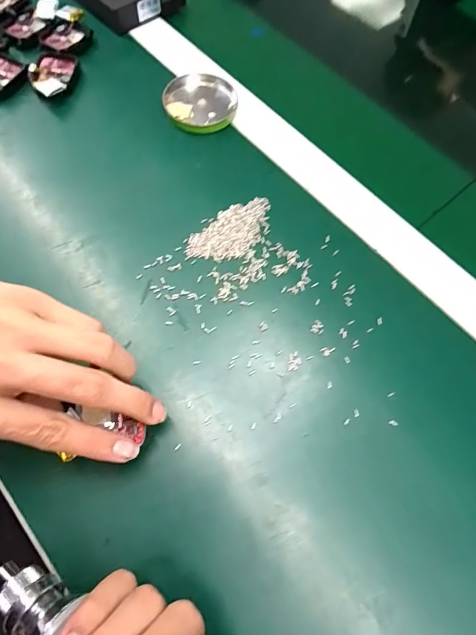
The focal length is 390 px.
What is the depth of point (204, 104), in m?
0.345
